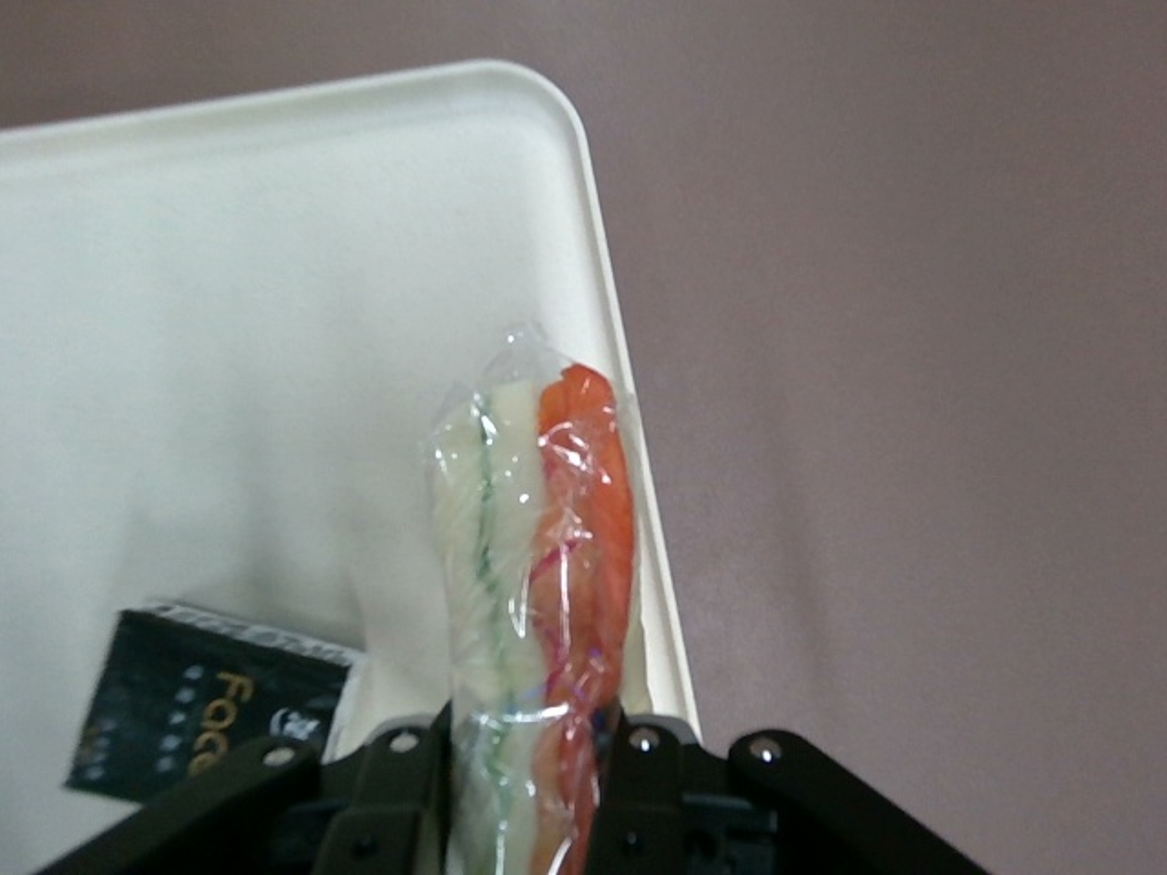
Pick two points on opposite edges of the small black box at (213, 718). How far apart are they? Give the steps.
True span ≈ 7.2 cm
Endpoints: (95, 689), (321, 746)
Apparent span = √((321 - 95)² + (746 - 689)²) = 233 px
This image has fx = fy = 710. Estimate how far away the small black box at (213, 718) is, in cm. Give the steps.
Depth = focal length · true span / apparent span = 710 · 7.2 / 233 = 21.9 cm
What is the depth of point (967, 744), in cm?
25.8
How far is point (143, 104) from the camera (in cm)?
25.6
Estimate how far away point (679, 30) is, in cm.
27.2
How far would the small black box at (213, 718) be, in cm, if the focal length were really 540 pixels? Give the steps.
Depth = focal length · true span / apparent span = 540 · 7.2 / 233 = 16.7 cm
